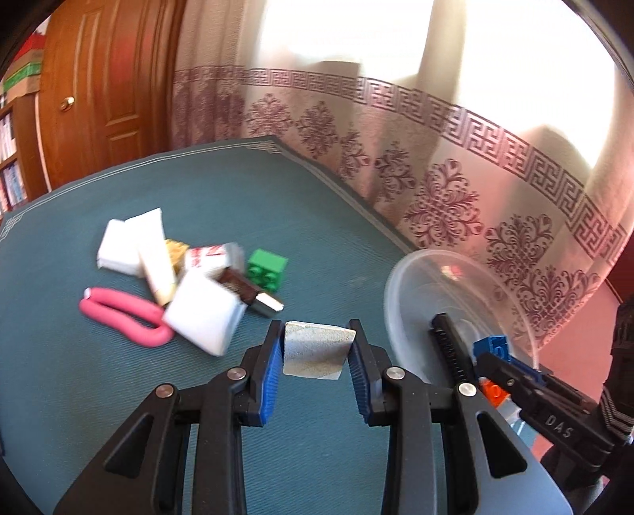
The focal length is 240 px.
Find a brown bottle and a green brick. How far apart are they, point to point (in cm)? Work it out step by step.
Brown bottle: at (254, 295), depth ≈ 19.8 cm
Green brick: at (267, 267), depth ≈ 21.5 cm
Gap in the image plane ≈ 2.4 cm
Depth gap = 21.5 - 19.8 = 1.7 cm
Total distance = sqrt(gap in the image plane^2 + depth gap^2) = sqrt(2.4^2 + 1.7^2) = 2.9 cm
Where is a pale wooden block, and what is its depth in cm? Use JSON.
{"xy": [315, 354], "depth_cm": 10.8}
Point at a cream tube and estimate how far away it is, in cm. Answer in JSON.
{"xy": [156, 261], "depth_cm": 19.1}
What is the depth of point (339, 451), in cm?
14.2
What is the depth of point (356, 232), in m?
0.33
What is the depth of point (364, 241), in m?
0.32
